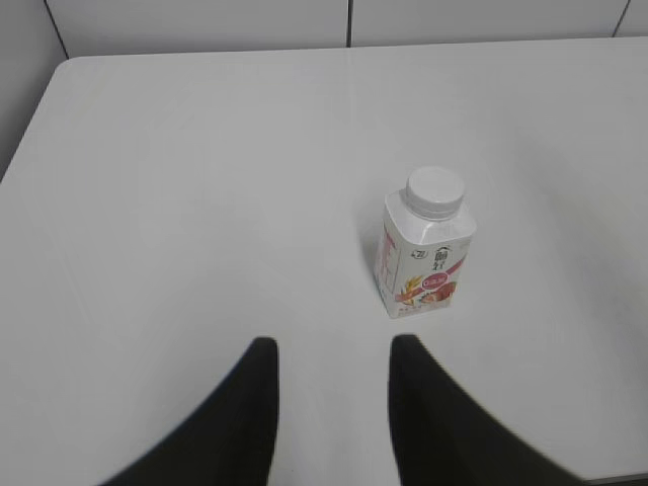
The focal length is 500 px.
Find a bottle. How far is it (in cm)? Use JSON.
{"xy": [423, 259], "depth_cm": 34.7}
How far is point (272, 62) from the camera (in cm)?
65.8
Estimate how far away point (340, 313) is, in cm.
39.2
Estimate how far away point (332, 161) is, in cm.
51.7
